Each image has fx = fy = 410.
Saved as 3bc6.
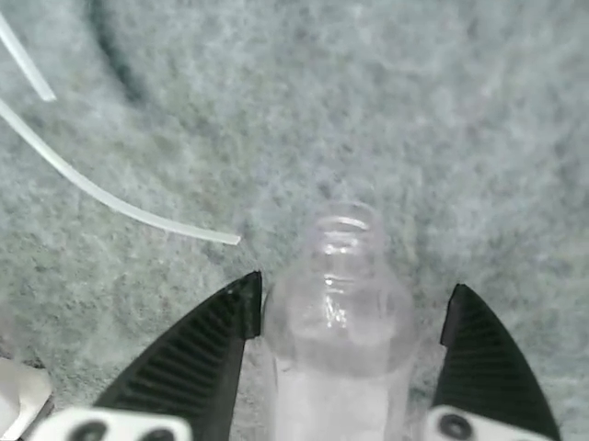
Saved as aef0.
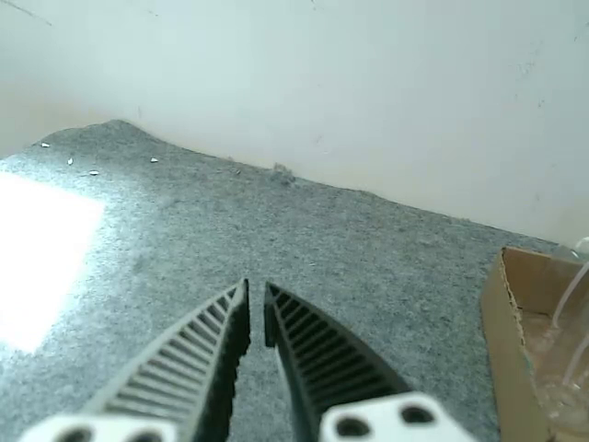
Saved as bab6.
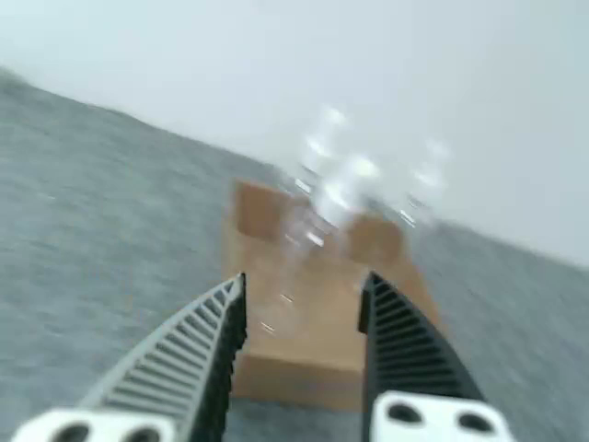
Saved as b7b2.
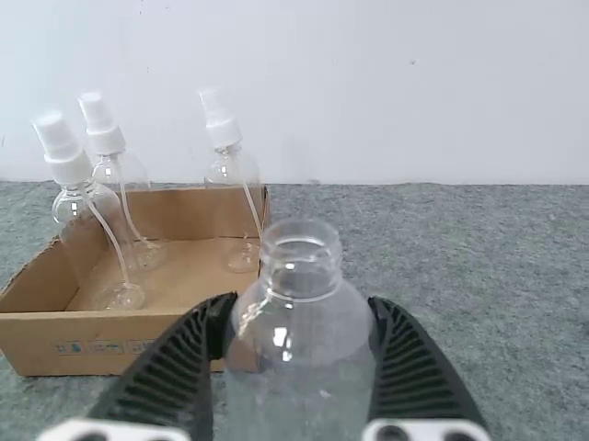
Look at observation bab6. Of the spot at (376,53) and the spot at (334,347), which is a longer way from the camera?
the spot at (376,53)
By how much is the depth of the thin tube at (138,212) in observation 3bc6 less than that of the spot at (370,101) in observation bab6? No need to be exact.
31 cm
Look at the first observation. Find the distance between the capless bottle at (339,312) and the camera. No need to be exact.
12 cm
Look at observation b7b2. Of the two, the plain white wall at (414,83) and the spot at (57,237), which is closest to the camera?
the spot at (57,237)
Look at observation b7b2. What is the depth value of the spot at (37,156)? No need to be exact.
50 cm
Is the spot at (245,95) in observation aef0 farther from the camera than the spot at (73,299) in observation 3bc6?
yep
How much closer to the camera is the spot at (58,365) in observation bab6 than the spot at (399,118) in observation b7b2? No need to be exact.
22 cm
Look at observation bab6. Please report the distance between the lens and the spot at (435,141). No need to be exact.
48 cm
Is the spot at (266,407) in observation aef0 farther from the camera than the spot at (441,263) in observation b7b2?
nope
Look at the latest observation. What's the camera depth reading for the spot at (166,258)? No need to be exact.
37 cm
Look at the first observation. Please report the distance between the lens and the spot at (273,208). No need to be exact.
12 cm
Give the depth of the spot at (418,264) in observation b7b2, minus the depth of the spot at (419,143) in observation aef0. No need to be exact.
-10 cm
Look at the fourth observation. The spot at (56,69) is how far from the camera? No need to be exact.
45 cm
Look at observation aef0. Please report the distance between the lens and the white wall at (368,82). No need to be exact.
44 cm
